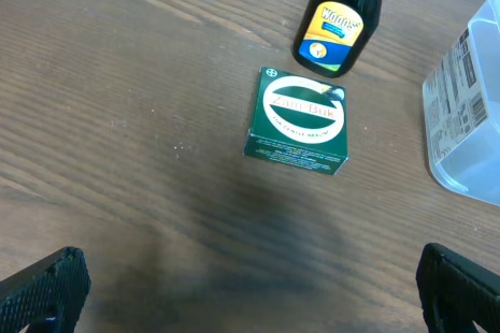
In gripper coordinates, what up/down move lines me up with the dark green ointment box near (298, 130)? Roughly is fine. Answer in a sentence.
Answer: The TCP, moving up or down in the gripper's frame to center on the dark green ointment box near (298, 130), needs to go 2 cm down.
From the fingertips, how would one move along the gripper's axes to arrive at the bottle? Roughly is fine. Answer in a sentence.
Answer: The displacement from the fingertips to the bottle in the end-effector frame is 7 cm right, 4 cm up and 19 cm forward.
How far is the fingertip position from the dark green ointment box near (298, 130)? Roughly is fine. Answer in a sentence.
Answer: The dark green ointment box sits 14 cm from the gripper's fingertips.
